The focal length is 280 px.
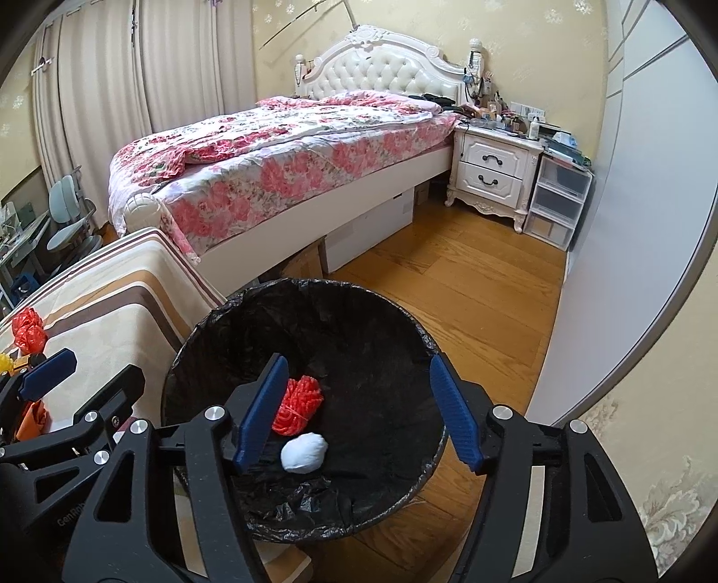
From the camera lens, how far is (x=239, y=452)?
0.058 metres

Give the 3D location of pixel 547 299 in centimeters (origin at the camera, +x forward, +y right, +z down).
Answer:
(105.1, 85.1, 4.6)

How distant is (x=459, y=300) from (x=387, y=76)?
1.840 metres

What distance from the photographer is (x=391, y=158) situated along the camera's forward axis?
1.089 m

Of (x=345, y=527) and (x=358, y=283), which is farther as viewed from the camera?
(x=358, y=283)

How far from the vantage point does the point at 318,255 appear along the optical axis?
1.096 meters

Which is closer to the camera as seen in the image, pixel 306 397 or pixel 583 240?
pixel 306 397

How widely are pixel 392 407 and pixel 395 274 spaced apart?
0.970 metres

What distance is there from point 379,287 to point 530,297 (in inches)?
27.01

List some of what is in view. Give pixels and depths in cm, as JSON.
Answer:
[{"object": "black-lined trash bin", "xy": [314, 314], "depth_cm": 33.3}, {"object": "white wad", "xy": [304, 453], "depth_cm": 27.2}]

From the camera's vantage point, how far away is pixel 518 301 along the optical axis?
105.5 centimetres

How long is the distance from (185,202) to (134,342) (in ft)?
1.647

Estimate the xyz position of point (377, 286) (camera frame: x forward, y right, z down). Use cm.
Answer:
(115.2, 7.3, -1.4)

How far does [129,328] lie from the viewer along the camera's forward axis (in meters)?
0.179

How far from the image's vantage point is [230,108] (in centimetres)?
231.8

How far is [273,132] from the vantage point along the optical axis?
75.8cm

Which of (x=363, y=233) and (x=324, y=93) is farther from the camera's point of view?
(x=324, y=93)

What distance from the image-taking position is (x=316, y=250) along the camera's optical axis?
41.98 inches
